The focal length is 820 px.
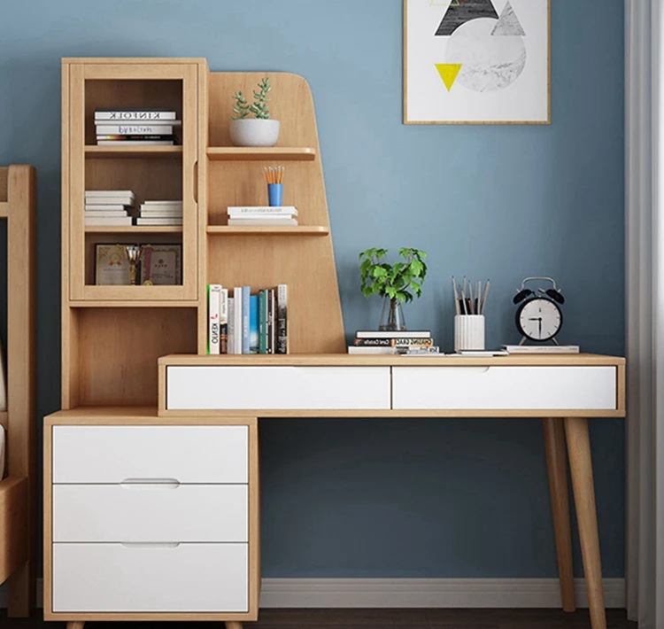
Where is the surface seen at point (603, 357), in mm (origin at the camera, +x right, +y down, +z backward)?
(822, 130, -2469)

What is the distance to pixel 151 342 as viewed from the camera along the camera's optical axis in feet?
9.47

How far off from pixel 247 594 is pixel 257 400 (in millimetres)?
576

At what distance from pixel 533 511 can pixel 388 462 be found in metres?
0.55

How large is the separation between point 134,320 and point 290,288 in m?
0.57

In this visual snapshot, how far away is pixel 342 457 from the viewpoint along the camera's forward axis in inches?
115

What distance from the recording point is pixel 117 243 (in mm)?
2656

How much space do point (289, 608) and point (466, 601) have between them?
2.05 feet

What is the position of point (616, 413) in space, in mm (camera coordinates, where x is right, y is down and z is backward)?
(852, 295, -2439)

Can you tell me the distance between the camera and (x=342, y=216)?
291 centimetres

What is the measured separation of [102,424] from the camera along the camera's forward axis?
2.45 meters

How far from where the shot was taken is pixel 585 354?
2.64m

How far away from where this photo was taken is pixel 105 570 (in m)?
2.43

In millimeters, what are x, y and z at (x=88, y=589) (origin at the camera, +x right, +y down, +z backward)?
(-727, 819, -2428)

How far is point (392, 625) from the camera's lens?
2725mm

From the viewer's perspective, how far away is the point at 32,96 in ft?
9.54

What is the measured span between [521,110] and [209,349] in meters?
1.39

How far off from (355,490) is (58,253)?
1.36 metres
